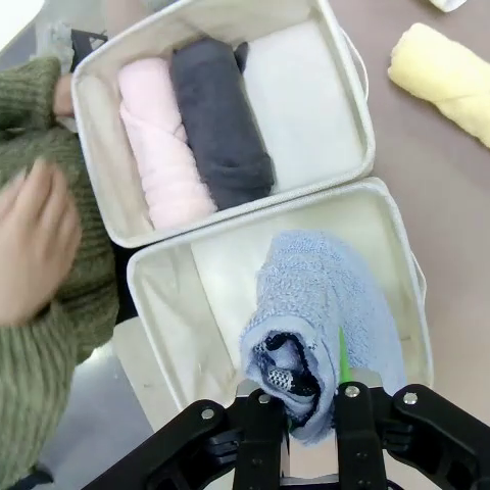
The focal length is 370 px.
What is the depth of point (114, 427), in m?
1.866
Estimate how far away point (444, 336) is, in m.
0.439
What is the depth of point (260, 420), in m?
0.096
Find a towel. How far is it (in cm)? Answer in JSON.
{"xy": [235, 165], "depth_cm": 38.7}
